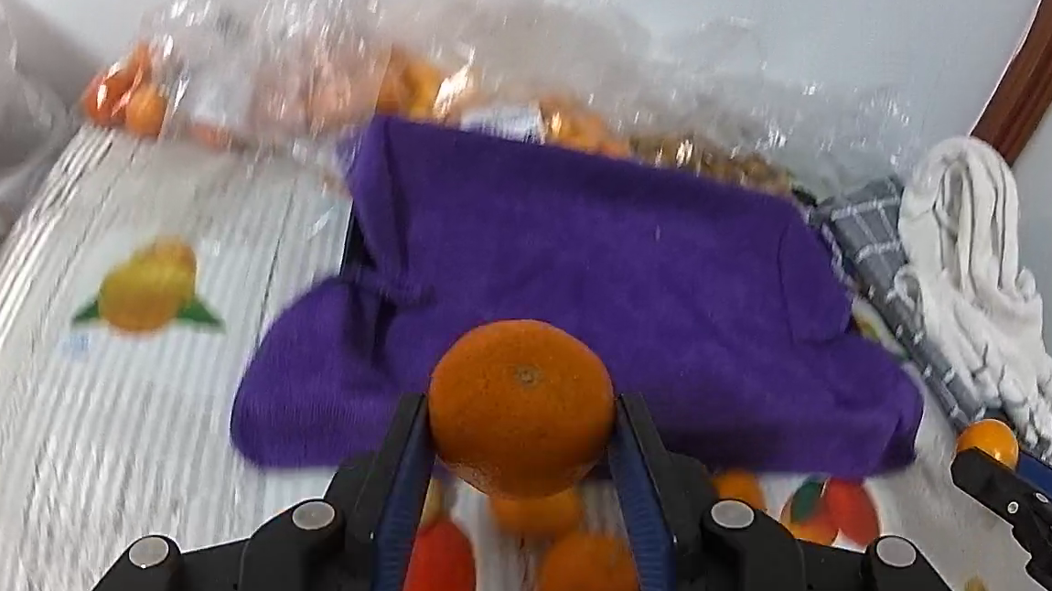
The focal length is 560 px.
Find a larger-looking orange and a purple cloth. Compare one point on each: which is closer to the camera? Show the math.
Larger-looking orange: pixel (521, 404), depth ≈ 10.5 cm
Purple cloth: pixel (704, 293), depth ≈ 35.9 cm
Depths: 10.5 < 35.9
Closer to the camera: larger-looking orange
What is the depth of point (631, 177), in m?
0.389
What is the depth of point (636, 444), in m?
0.096
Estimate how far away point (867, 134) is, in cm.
39.5
